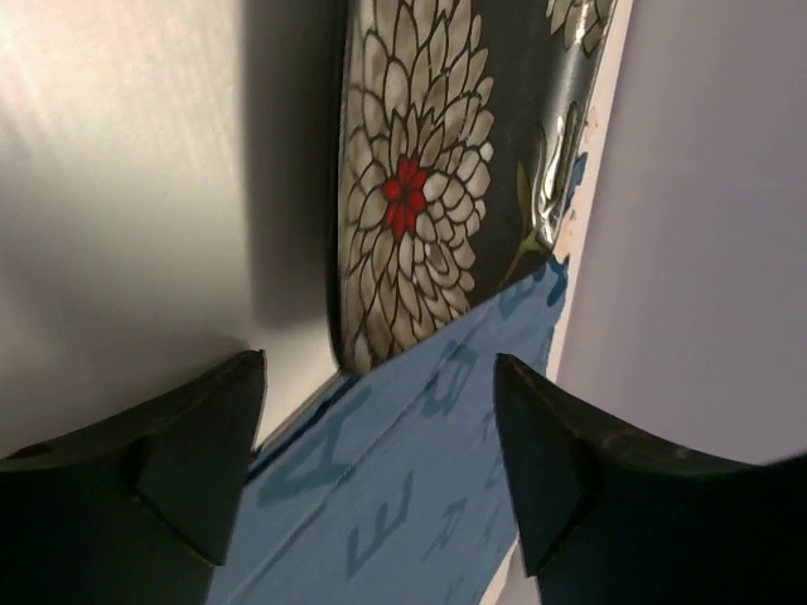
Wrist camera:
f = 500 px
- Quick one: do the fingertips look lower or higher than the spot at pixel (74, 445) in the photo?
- The fingertips are higher in the photo.
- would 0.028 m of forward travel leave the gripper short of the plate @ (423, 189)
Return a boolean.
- True
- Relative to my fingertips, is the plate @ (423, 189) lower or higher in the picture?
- The plate @ (423, 189) is higher in the picture.
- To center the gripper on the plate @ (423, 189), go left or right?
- Relative to the gripper, the plate @ (423, 189) is on the right.
